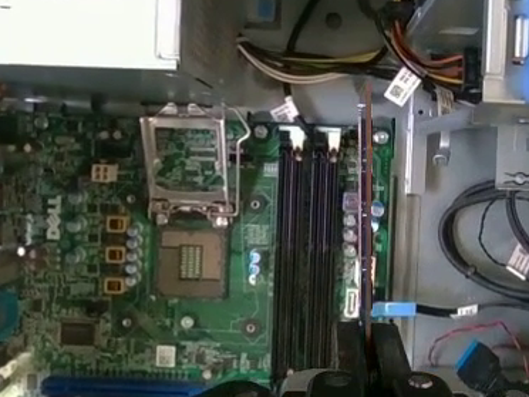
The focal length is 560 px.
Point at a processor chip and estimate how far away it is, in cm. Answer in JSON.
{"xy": [189, 253], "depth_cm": 33.6}
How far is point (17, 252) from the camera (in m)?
0.335
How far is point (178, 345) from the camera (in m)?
0.339
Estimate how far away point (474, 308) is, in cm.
34.0
